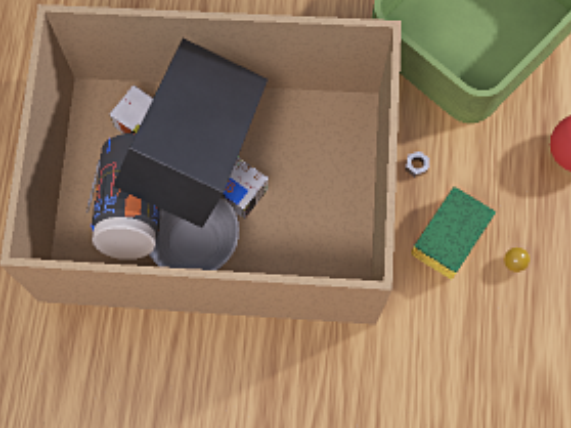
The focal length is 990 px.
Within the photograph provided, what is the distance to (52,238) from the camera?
1173mm

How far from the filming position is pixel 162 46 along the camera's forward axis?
1.150m

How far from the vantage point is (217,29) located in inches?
43.54

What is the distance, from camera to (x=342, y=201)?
3.923 ft

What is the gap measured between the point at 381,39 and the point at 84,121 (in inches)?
15.12

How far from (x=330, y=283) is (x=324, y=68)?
30.8 cm

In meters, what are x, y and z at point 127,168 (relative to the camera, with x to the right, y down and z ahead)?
(-0.167, -0.048, 1.039)

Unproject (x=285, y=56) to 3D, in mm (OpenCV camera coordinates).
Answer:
(-1, -184, 1158)

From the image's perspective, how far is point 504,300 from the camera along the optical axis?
3.813 ft

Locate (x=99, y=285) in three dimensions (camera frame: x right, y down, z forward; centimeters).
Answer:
(-20.2, 7.7, 105.6)

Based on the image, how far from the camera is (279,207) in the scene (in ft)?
3.914

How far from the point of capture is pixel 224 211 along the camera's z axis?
116.5 cm

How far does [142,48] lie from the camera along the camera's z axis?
1158 mm

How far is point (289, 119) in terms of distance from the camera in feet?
4.031
